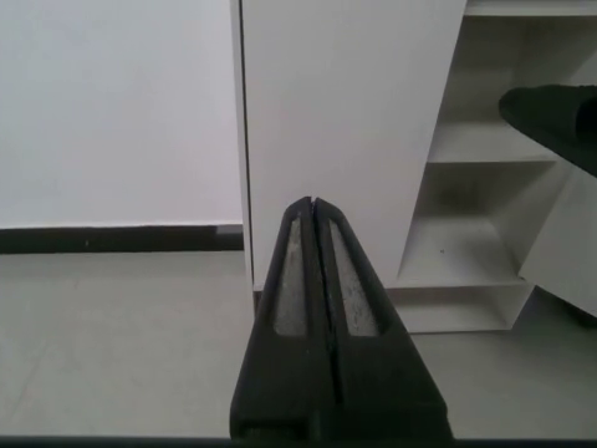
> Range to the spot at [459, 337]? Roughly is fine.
around 71 cm
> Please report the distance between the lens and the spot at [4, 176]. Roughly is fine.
around 68 cm
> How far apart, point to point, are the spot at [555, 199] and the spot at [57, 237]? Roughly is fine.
around 83 cm
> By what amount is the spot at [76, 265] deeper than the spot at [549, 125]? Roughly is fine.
around 43 cm
